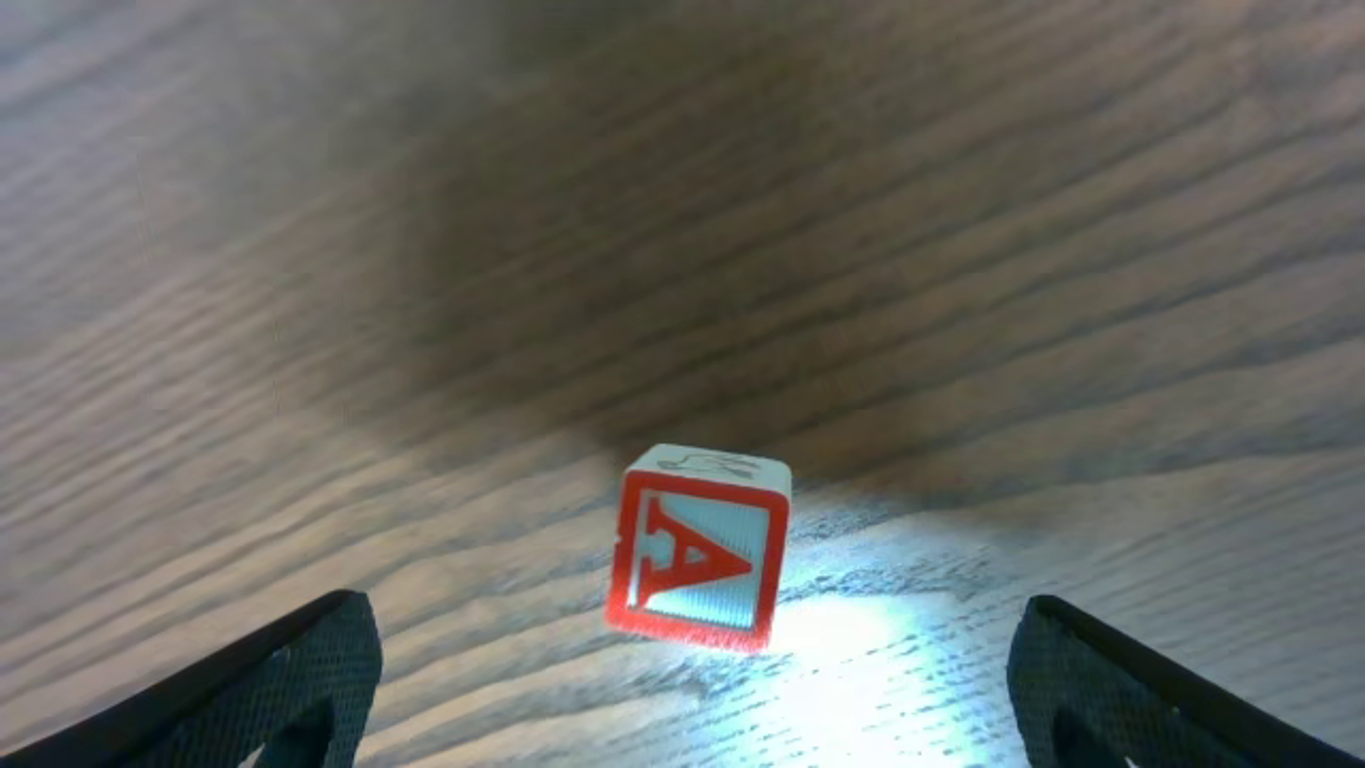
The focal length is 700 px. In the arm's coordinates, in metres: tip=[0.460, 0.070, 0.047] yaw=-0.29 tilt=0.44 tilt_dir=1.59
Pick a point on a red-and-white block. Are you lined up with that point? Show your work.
Red-and-white block: pixel (704, 498)
Spot straight below the gripper: (702, 574)
Error right in the image: about 0.000 m
Error up in the image: about 0.014 m
Image right, in the arm's axes = (cos(yaw), sin(yaw)) = (cos(-0.29), sin(-0.29)) = (0.958, -0.286)
Image up, in the arm's axes = (-sin(yaw), cos(yaw)) = (0.286, 0.958)
Move = error right * image right + error up * image up = 0.000 * (0.958, -0.286) + 0.014 * (0.286, 0.958) = (0.004, 0.013) m
New position = tip + move = (0.460, 0.070) + (0.004, 0.013) = (0.464, 0.083) m
Distance to move = sqrt(0.004^2 + 0.013^2) = 0.014 m
Lined up (within 0.02 m)? 0.014 < 0.02, so yes
